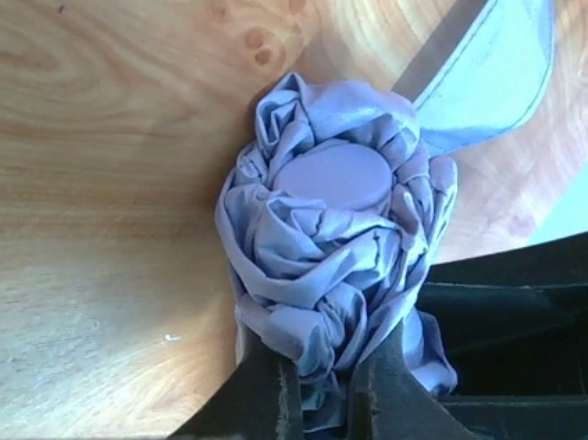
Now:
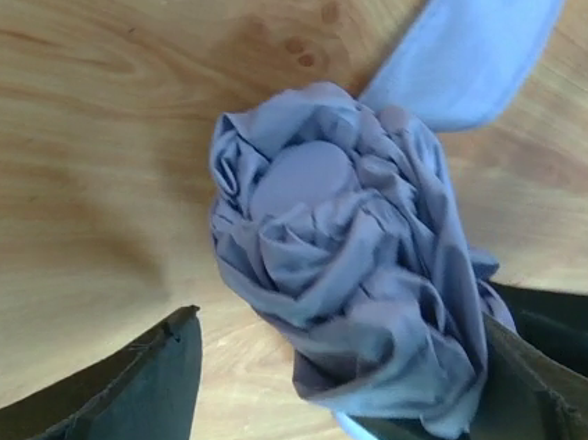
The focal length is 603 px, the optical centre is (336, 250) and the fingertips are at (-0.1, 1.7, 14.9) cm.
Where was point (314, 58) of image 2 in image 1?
[271, 56]
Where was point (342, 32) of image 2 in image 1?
[304, 24]
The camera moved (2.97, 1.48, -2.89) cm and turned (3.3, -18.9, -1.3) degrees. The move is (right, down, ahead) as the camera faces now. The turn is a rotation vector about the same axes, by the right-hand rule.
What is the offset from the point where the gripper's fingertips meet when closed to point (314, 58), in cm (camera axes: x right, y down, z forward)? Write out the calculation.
Match in image 1: (271, 56)
Lens distortion: small
Without the rotation = (271, 56) rotated by (-3.3, 18.9, 1.3) degrees = (476, 91)
Parallax in x = 476 − 314 = 162 px
Pixels from centre = 476 − 336 = 140 px
Depth = (focal length × move right − pixels from centre × move ahead) / parallax = (603 × 2.97 − 140 × (-2.89)) / 162 = (1790.91 − (-404.6)) / 162 = 2195.51 / 162 = 13.6 cm
Right of the camera = (x − centre x) × depth / focal length = (314 − 336) × 13.6 / 603 = -0.5 cm
Down from the camera = (y − centre y) × depth / focal length = (58 − 250) × 13.6 / 603 = -4.3 cm
Offset = (right, down, depth) − fingertips = (-0.5, -4.3, 13.6) − (-0.1, 1.7, 14.9) = (-0.4, -6.0, -1.3) cm
Between the fingers? no
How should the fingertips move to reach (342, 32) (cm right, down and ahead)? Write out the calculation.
Match in image 1: (304, 24)
Lens distortion: small
Without the rotation = (304, 24) rotated by (-3.3, 18.9, 1.3) degrees = (511, 57)
Parallax in x = 511 − 342 = 169 px
Pixels from centre = 511 − 336 = 175 px
Depth = (focal length × move right − pixels from centre × move ahead) / parallax = (603 × 2.97 − 175 × (-2.89)) / 169 = (1790.91 − (-505.75)) / 169 = 2296.66 / 169 = 13.6 cm
Right of the camera = (x − centre x) × depth / focal length = (342 − 336) × 13.6 / 603 = 0.1 cm
Down from the camera = (y − centre y) × depth / focal length = (32 − 250) × 13.6 / 603 = -4.9 cm
Offset = (right, down, depth) − fingertips = (0.1, -4.9, 13.6) − (-0.1, 1.7, 14.9) = (0.2, -6.6, -1.3) cm
Between the fingers? no
